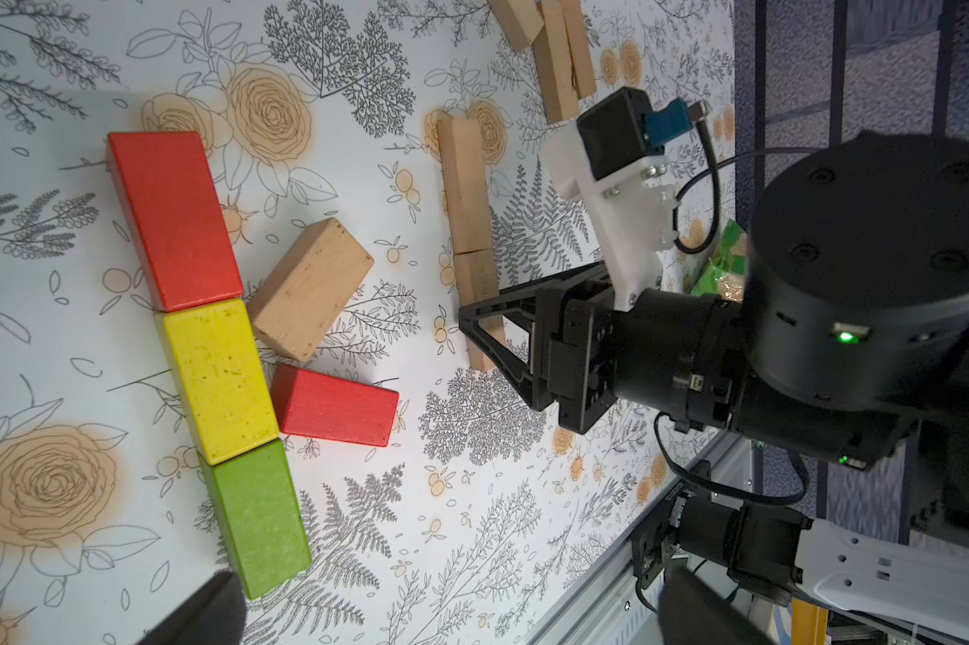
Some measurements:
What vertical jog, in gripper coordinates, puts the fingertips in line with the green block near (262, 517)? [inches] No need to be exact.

down: 2 inches

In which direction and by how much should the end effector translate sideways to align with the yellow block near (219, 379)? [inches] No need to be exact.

left: 4 inches

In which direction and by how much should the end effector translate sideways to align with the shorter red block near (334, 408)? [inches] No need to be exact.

left: 2 inches

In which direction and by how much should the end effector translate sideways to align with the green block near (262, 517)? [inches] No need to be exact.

left: 3 inches

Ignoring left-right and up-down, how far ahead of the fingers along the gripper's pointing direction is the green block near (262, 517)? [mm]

72 millimeters

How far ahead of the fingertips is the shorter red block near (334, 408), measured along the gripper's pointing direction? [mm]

109 millimeters

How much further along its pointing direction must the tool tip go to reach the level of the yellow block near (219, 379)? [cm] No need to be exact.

9 centimeters

